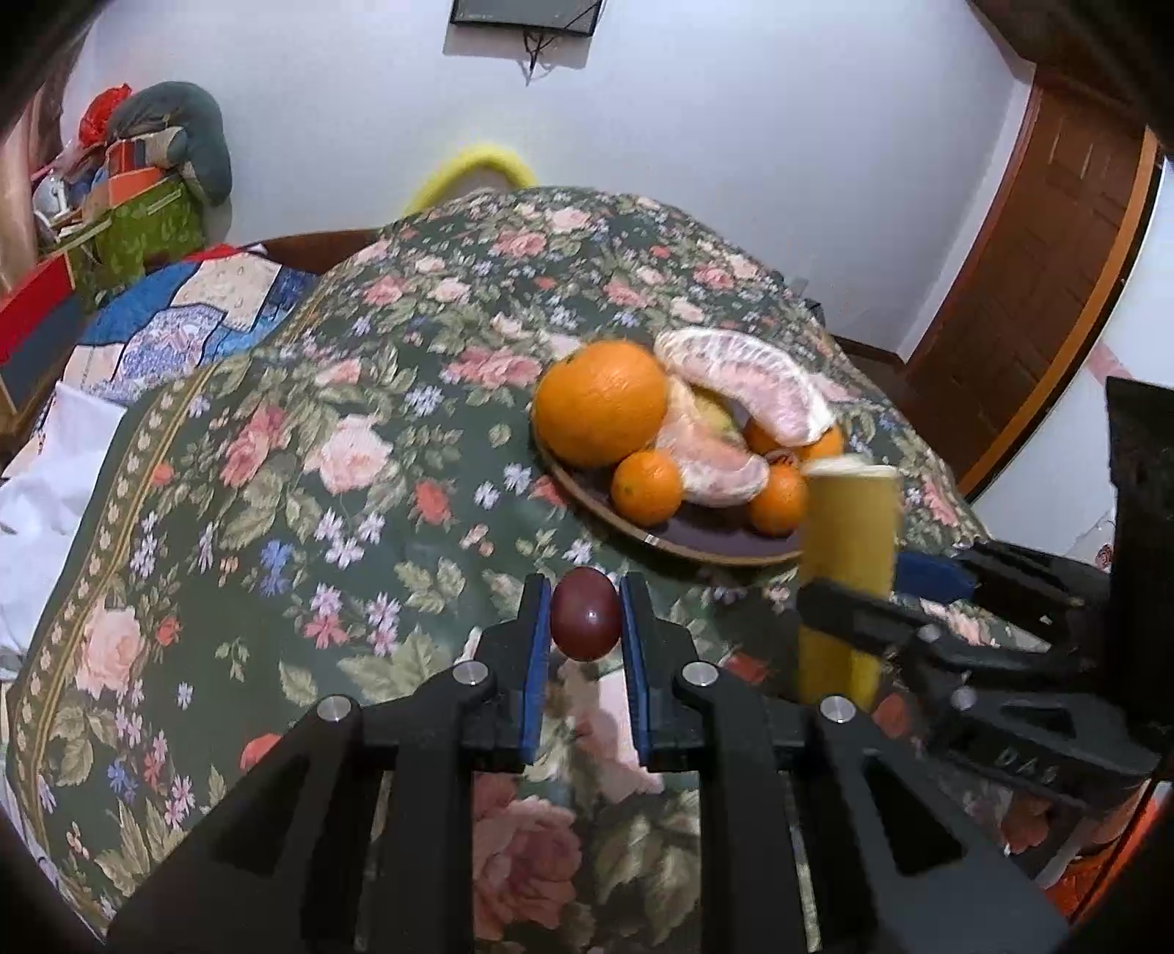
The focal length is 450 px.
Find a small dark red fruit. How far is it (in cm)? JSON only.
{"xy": [585, 615], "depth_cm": 10.8}
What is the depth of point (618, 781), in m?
0.132
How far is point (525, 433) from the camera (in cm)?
24.5
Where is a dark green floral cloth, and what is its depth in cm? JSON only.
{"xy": [331, 478], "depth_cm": 18.4}
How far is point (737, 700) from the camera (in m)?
0.069
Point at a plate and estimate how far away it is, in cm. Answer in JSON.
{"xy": [705, 540], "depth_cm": 21.6}
